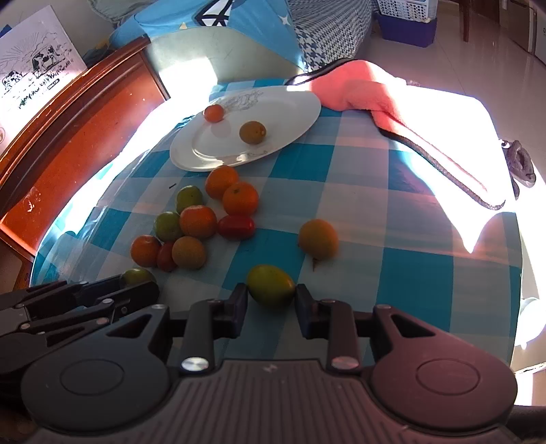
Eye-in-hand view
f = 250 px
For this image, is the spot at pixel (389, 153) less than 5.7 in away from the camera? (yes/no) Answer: no
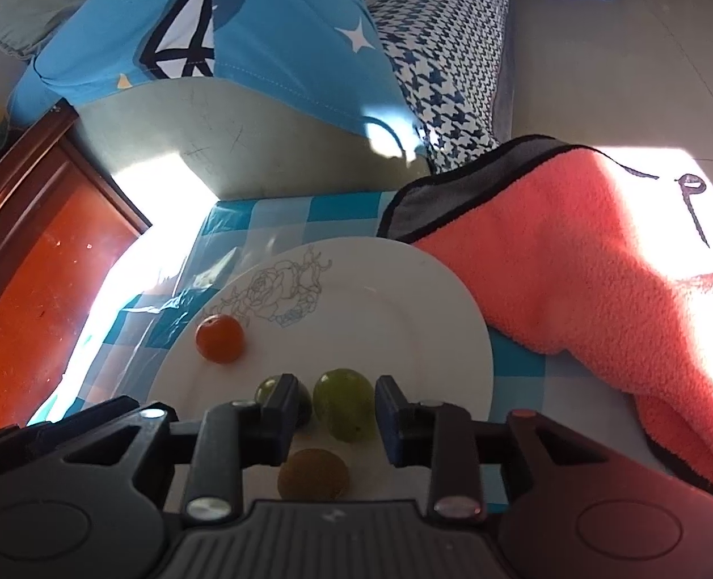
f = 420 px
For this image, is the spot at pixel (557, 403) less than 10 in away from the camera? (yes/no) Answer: yes
